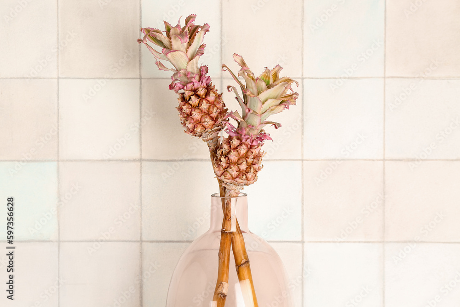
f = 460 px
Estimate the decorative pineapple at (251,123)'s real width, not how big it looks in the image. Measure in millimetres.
55 millimetres
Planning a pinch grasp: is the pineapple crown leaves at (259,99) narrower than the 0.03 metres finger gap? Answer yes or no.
no
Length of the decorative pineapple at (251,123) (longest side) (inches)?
5.8 inches
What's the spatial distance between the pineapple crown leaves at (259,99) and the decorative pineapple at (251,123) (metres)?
0.030 metres
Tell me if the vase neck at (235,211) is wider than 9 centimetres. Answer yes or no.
no
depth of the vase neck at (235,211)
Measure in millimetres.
536 millimetres
